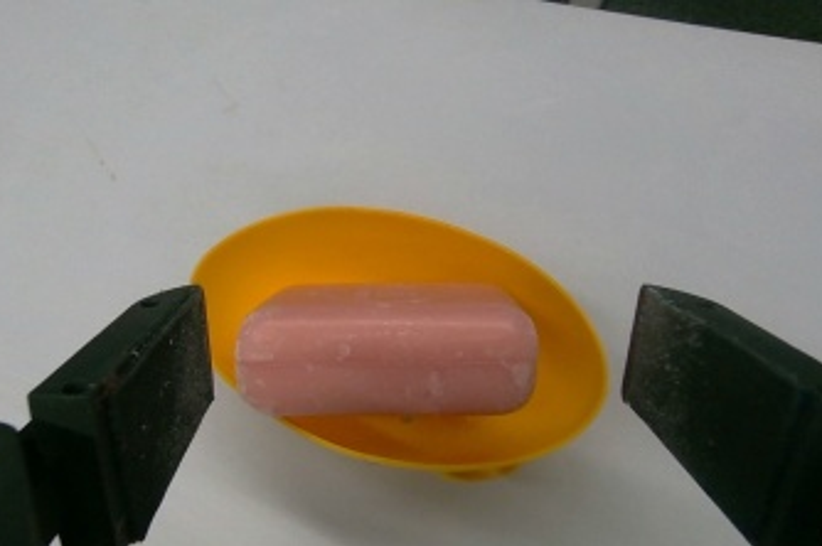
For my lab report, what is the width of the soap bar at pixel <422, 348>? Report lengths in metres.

0.035m

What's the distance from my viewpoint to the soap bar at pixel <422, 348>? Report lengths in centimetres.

13.2cm

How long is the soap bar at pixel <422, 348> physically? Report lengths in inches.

2.9in

